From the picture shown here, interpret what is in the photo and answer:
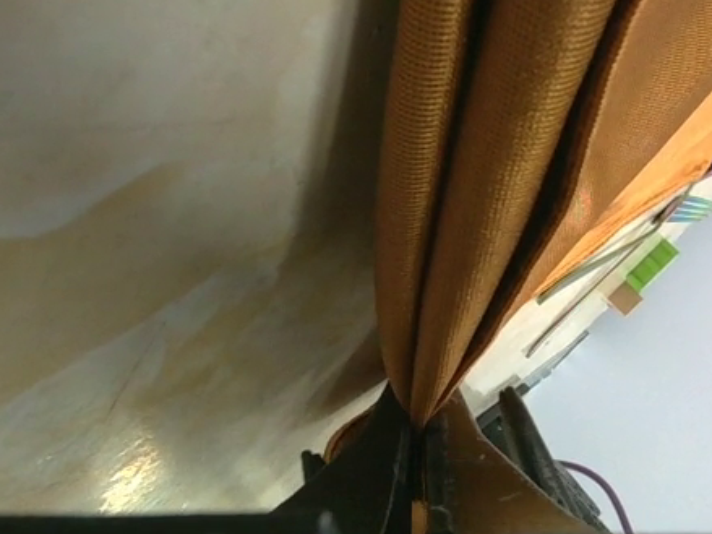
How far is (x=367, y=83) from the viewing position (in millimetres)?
80

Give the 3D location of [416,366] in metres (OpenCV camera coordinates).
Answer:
(0.010, 0.016, 0.114)

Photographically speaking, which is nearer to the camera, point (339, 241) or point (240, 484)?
point (339, 241)

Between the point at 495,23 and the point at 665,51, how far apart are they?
0.234 feet

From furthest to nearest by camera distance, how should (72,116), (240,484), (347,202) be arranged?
(240,484) > (347,202) > (72,116)

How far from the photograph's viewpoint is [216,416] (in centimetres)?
12.8

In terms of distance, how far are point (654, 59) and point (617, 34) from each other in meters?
0.053

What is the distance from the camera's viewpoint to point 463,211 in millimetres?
90

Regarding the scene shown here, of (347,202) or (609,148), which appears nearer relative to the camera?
(347,202)

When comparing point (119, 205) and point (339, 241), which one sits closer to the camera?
point (119, 205)

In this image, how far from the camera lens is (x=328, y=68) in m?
0.073

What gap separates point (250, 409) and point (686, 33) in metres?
0.110

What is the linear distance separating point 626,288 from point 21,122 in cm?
66.7

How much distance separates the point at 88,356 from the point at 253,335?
33 millimetres

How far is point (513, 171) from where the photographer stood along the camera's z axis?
8.4 cm

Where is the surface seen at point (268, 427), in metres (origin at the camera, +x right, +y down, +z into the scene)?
(-0.019, 0.036, 0.158)

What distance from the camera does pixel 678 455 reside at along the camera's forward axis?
2.706ft

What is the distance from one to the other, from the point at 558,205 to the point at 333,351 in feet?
0.224

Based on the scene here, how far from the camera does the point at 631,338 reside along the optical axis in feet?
2.765

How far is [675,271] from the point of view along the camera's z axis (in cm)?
80.1

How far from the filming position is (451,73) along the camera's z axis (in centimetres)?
7.6

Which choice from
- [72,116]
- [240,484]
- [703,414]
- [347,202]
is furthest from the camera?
[703,414]

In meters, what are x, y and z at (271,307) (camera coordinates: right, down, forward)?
(-0.013, 0.006, 0.109)
